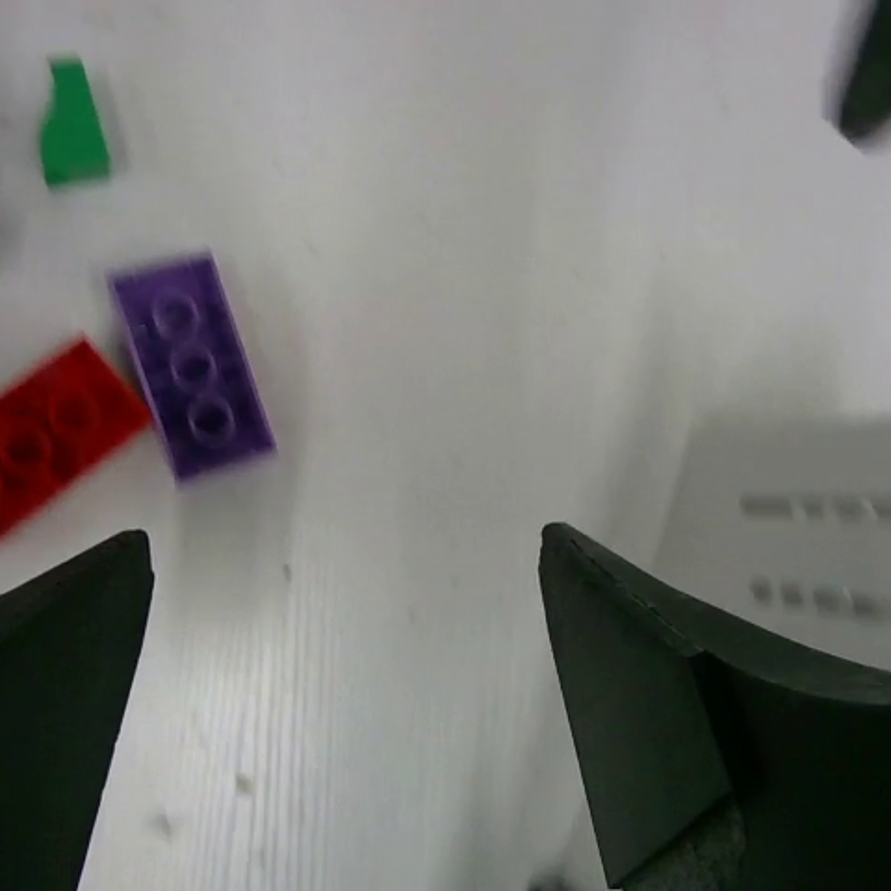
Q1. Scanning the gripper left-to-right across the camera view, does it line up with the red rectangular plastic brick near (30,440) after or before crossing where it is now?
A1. before

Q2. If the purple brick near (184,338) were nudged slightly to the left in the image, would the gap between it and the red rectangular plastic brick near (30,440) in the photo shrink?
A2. yes

